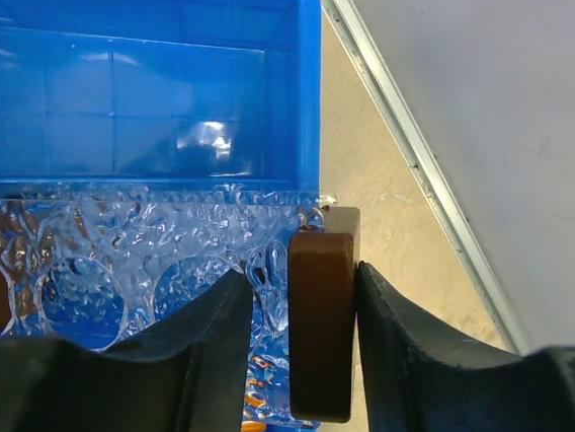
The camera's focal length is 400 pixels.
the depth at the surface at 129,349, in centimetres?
approximately 7.2cm

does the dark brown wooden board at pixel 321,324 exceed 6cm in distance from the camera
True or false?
true

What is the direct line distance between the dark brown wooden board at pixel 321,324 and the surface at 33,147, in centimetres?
approximately 20.1cm

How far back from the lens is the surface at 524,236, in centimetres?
approximately 29.7cm

